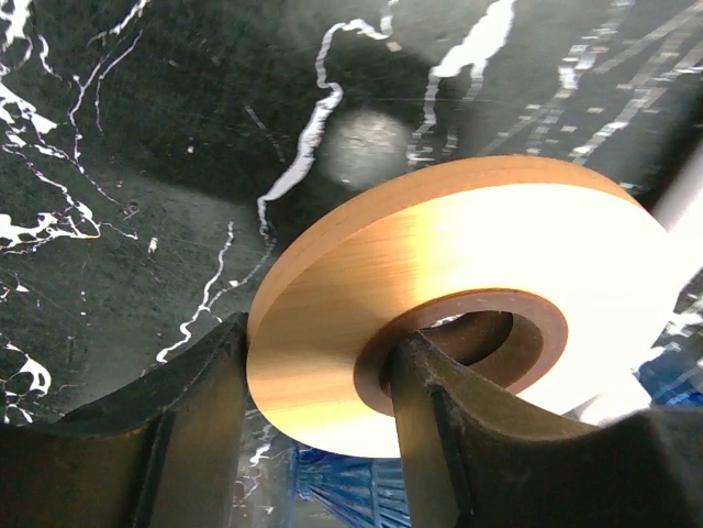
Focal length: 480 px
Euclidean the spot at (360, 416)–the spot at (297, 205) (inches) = 3
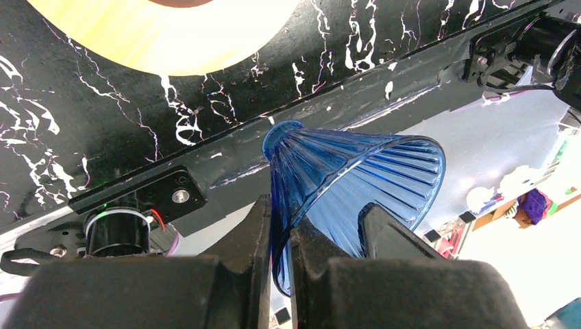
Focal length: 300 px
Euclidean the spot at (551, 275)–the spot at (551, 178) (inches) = 59
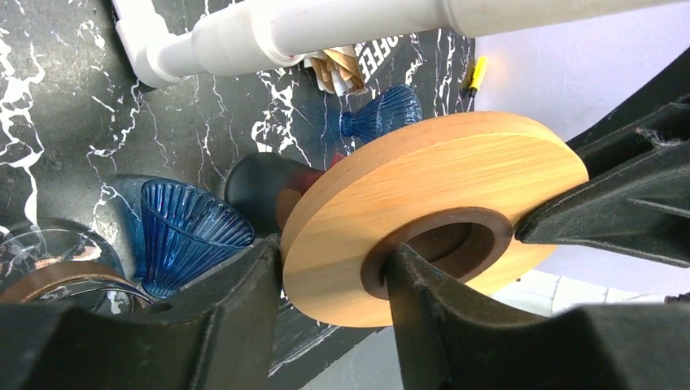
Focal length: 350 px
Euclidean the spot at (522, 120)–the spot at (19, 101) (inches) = 12
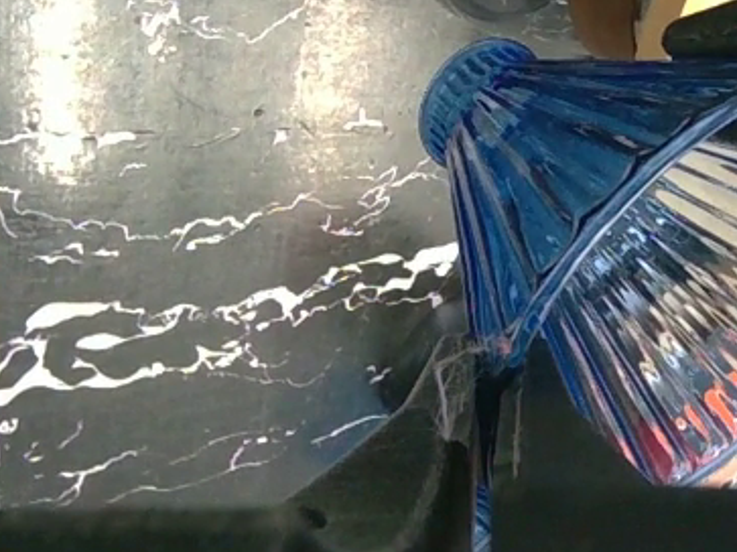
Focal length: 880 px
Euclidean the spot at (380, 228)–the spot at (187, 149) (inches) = 4
